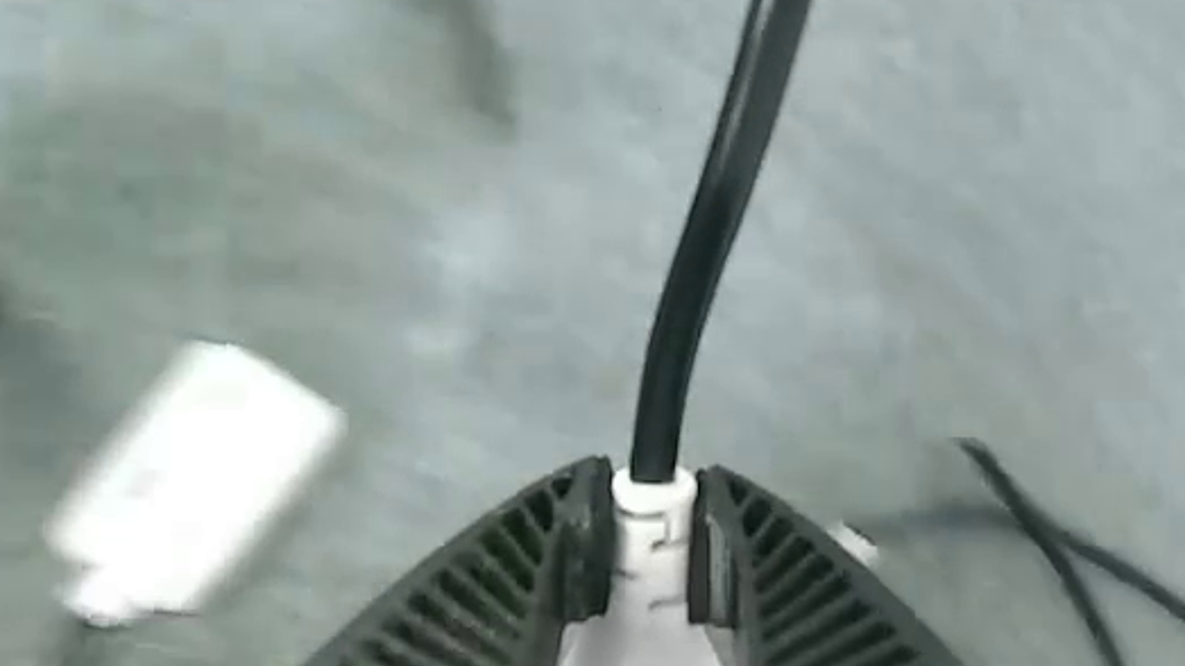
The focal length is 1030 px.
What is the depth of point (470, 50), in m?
0.27
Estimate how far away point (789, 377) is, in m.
0.27
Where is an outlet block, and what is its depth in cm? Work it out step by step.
Location: (191, 465)
Edge pixels: (112, 435), (255, 550)
Apparent span = sqrt((255 - 112)**2 + (550 - 435)**2) = 184 px
True span ~ 3.9 cm
Distance = focal length * true span / apparent span = 1030 * 3.9 / 184 = 21.8 cm
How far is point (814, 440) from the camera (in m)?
0.27
